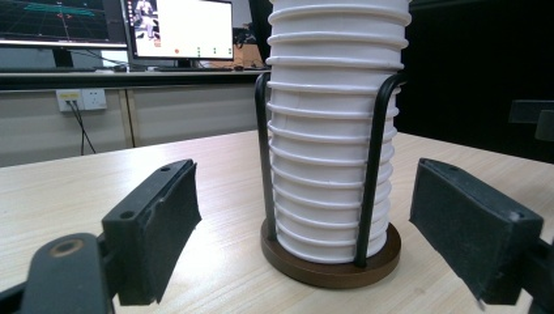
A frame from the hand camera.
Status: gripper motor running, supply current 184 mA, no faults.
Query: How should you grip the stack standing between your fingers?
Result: Close your fingers slowly and gently around it, because squeezing too hard could crush or dent it.
Query: ok so the wall socket located at <86, 100> and the spot at <118, 60>, which one is further away from the camera in this shot
Use a full sentence.
Result: Of the wall socket located at <86, 100> and the spot at <118, 60>, the camera is farther from the spot at <118, 60>.
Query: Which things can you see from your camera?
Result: I can see a stack of cups in a holder, a table, two monitors, wall sockets with cables, and my gripper fingers.
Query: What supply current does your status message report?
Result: The status message reports a supply current of 184 mA.
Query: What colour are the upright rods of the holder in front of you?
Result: The upright rods are black.
Query: Is the spot at <529, 147> further back in the scene than the spot at <76, 113>?
Result: No
Query: Please tell me the depth of the spot at <294, 87> as seen from the camera. (Unit: centimeters) Use a full sentence.
Result: Seen from the camera, the spot at <294, 87> lies at a depth of 16.0 cm.
Query: Along the viewing direction, how far away is the spot at <342, 238>? (Unit: centimeters) Use a full sentence.
Result: The spot at <342, 238> appears at a camera distance of 18.0 cm.
